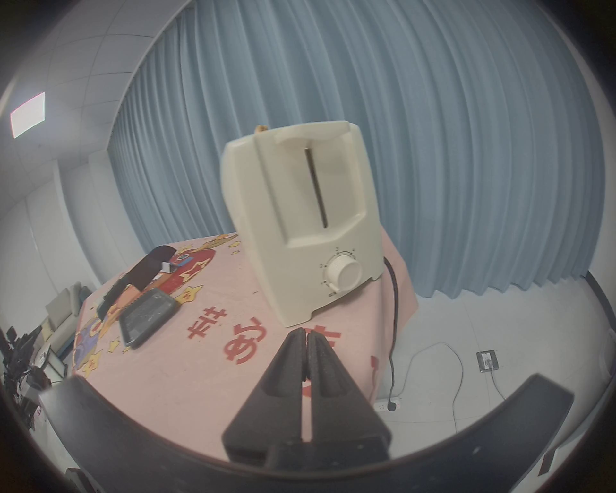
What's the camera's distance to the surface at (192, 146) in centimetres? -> 95 centimetres.
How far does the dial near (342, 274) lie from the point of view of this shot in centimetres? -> 13 centimetres.
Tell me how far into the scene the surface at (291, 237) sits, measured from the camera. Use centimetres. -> 12 centimetres.
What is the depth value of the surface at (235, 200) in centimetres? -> 10 centimetres.
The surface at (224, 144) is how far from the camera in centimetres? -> 90 centimetres.
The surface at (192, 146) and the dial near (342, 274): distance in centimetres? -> 141 centimetres.
